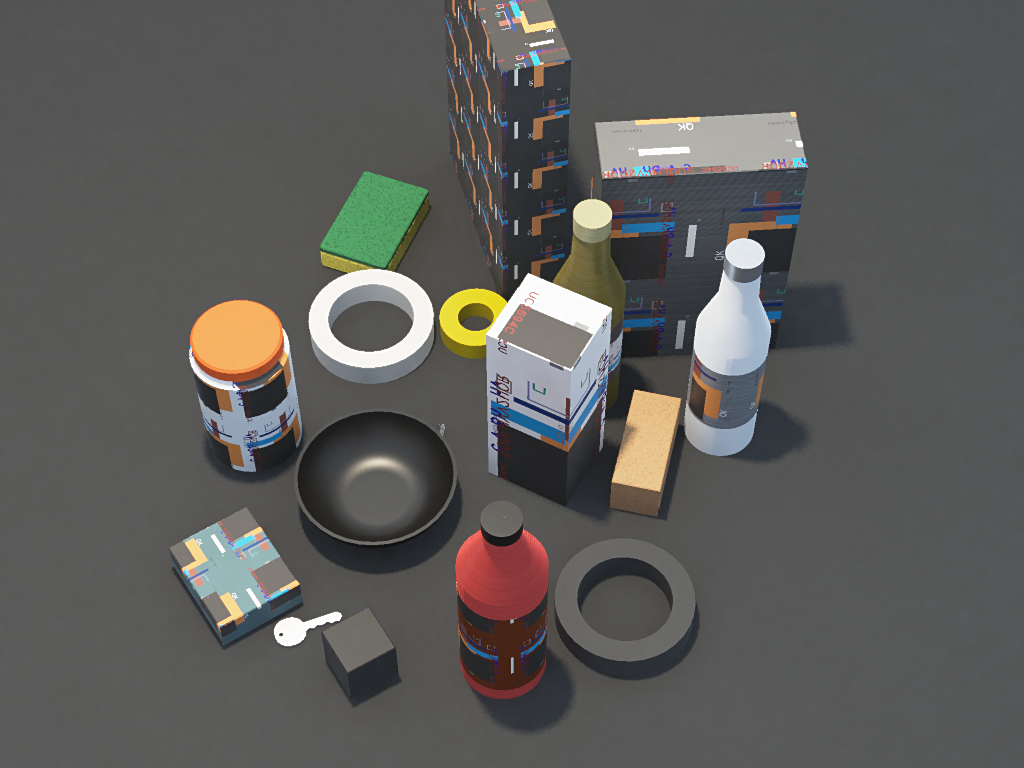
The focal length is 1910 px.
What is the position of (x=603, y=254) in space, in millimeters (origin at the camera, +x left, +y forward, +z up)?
(-72, 1495, 102)

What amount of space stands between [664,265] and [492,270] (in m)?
0.203

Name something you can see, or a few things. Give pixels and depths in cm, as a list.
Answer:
- box [510, 132]: 153.1 cm

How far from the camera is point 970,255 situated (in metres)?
1.750

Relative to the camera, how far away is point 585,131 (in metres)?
1.842

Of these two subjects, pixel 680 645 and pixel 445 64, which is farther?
pixel 445 64

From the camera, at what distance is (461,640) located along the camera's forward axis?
1.452 meters

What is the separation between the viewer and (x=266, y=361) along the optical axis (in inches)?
59.14

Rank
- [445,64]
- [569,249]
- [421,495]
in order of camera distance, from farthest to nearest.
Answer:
[445,64], [569,249], [421,495]

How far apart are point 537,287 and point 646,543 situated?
0.755 feet

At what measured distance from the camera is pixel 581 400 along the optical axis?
1497 millimetres

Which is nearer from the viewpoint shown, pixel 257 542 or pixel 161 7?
pixel 257 542

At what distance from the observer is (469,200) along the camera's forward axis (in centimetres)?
176.8

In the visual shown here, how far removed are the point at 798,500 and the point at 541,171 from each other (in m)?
0.348

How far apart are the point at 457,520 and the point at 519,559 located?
234 mm

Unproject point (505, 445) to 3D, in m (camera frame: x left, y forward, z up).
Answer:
(0.005, 1.563, -0.050)

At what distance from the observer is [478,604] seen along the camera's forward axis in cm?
137.4

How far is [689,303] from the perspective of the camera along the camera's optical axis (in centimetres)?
162.4
